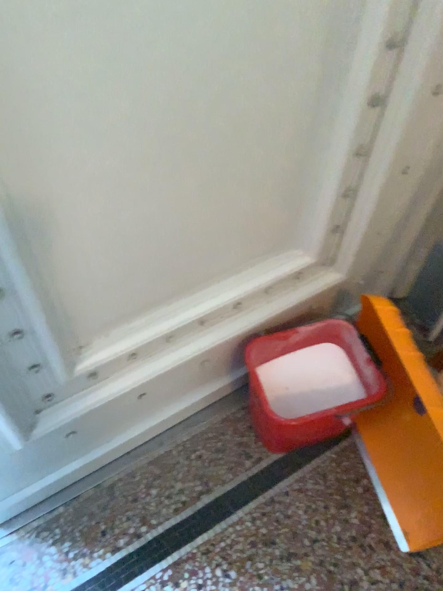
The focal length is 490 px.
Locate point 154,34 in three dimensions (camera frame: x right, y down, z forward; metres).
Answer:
(-0.08, -0.30, 0.58)

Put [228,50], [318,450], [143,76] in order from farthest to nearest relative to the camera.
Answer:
[318,450]
[228,50]
[143,76]

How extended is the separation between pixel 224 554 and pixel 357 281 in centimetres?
79

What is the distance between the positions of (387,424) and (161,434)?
0.59 m

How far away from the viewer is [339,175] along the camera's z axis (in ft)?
3.17

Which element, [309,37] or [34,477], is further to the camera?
[34,477]

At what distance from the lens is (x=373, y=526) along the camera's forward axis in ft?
3.89

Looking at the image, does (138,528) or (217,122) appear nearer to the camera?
(217,122)

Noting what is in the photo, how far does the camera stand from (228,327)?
3.71 ft

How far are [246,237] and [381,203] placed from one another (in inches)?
14.7

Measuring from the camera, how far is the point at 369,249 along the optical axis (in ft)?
4.19

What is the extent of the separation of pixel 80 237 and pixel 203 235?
0.77 feet

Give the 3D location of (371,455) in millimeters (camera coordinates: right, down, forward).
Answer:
(395, 433, 1280)

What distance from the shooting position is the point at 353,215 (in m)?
1.10

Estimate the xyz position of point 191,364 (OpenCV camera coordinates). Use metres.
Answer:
(-0.07, 0.18, 1.18)

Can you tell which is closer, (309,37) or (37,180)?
(37,180)

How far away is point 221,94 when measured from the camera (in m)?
0.69

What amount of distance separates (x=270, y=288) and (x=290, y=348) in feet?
0.63

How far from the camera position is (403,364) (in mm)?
1099

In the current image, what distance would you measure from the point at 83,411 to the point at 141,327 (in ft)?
0.77

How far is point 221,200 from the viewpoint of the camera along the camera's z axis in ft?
2.78

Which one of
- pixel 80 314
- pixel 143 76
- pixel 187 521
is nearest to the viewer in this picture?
pixel 143 76

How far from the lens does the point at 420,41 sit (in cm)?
80
